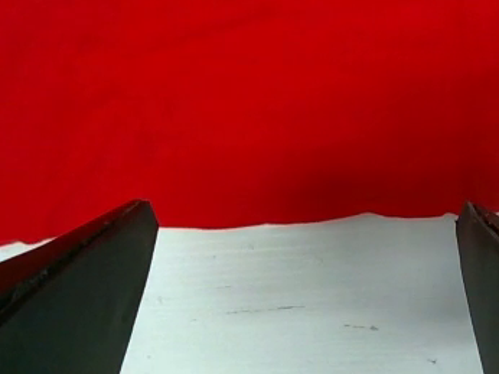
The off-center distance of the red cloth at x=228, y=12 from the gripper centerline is 4 cm left.
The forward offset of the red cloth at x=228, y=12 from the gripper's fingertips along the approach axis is 11 cm.
